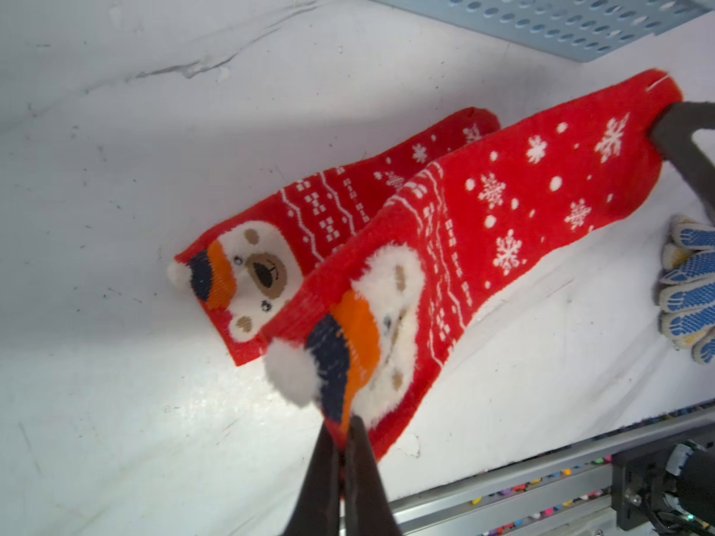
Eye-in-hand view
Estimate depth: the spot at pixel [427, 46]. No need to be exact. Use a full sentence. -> The spot at pixel [427, 46] appears at a camera distance of 0.22 metres.
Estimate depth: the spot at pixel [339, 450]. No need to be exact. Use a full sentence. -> The spot at pixel [339, 450] appears at a camera distance of 0.08 metres.
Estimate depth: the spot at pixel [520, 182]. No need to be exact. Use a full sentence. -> The spot at pixel [520, 182] appears at a camera distance of 0.15 metres.
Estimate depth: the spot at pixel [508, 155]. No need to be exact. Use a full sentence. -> The spot at pixel [508, 155] appears at a camera distance of 0.14 metres.
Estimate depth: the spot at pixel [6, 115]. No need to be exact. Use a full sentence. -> The spot at pixel [6, 115] appears at a camera distance of 0.14 metres.
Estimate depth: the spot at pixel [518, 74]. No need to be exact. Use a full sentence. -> The spot at pixel [518, 74] appears at a camera distance of 0.25 metres.
